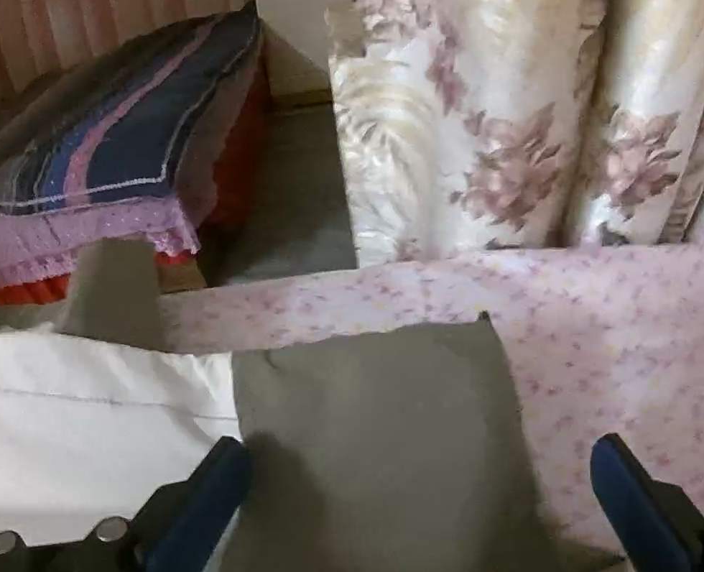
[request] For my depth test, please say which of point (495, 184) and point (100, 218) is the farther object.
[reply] Point (100, 218).
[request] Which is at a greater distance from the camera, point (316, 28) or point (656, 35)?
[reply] Point (316, 28).
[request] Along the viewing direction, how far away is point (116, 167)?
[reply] 92.8 centimetres.
